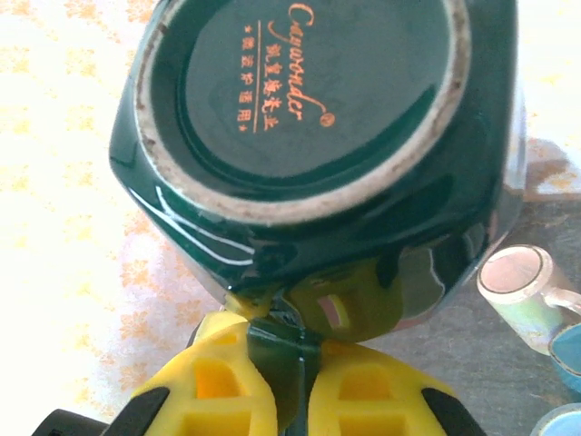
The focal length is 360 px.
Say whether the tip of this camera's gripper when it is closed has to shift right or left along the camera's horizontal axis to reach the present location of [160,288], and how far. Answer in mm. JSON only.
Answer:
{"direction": "left", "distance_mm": 248}

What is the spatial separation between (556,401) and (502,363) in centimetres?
7.5

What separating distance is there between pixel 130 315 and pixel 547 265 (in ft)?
2.093

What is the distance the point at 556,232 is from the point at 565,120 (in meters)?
0.170

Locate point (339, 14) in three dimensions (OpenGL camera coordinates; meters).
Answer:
(0.008, 0.036, -0.064)

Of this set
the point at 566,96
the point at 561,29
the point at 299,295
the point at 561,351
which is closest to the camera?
the point at 299,295

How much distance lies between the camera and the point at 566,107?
476mm

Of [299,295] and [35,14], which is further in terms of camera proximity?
[35,14]

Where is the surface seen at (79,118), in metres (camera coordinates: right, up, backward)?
(-0.366, 0.164, -0.599)

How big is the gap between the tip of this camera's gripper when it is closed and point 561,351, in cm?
35.2

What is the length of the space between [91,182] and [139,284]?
198 millimetres

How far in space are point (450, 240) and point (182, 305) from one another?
67.2cm

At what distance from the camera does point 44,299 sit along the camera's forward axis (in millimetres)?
587

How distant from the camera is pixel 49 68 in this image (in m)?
0.581

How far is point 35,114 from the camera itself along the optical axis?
577 mm

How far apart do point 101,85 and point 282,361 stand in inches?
26.76

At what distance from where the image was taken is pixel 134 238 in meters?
0.634

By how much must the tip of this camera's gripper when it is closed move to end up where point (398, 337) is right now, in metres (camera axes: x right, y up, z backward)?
(0.187, -0.184, -0.539)

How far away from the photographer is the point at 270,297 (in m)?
0.063

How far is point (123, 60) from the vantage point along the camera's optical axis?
0.620 metres

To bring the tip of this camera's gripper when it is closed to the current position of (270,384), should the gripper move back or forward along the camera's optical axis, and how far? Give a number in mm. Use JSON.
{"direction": "back", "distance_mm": 27}

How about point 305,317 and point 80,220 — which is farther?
point 80,220

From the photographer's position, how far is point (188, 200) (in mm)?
55

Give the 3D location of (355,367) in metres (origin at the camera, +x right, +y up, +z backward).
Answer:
(0.012, -0.031, -0.071)

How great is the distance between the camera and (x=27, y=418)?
0.559 m

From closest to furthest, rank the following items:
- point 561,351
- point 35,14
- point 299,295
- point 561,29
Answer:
point 299,295 < point 561,351 < point 561,29 < point 35,14
